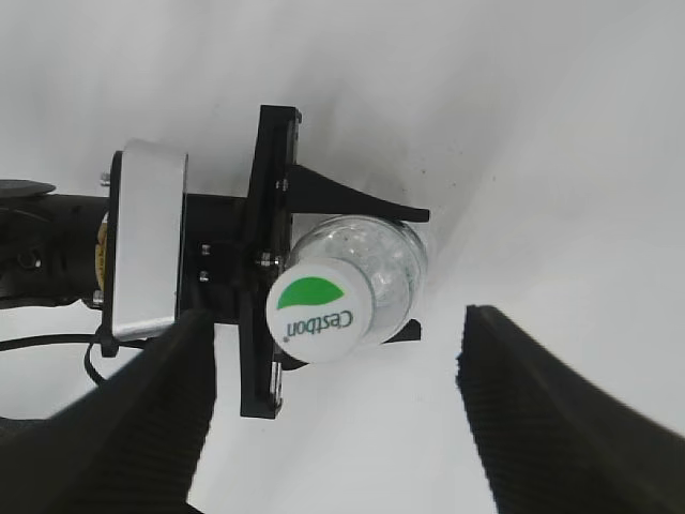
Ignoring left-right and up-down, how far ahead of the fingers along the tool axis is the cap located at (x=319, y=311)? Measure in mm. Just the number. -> 31
